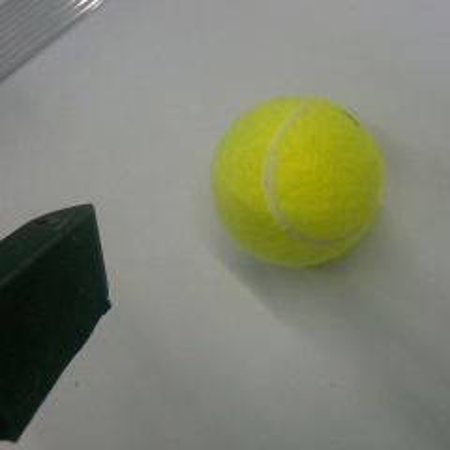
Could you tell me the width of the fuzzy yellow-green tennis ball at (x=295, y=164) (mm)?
approximately 60mm
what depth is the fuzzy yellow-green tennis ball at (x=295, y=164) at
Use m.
approximately 0.131m
